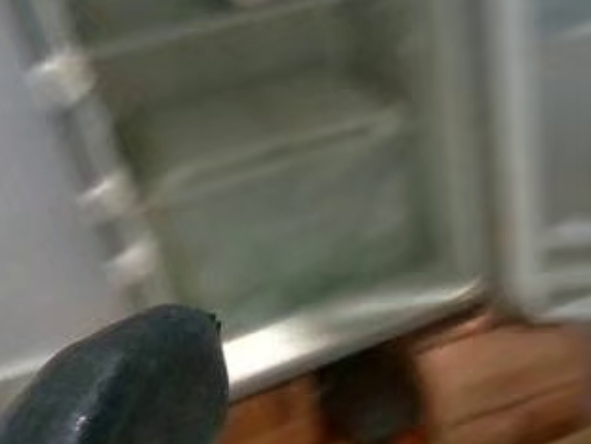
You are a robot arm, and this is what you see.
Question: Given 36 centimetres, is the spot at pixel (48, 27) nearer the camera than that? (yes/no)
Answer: no

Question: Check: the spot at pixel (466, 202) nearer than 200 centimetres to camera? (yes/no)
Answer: yes

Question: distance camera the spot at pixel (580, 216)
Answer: about 88.4 centimetres

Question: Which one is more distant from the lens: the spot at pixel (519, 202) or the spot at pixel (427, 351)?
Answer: the spot at pixel (427, 351)

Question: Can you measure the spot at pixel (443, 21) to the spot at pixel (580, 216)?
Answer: about 27.4 centimetres

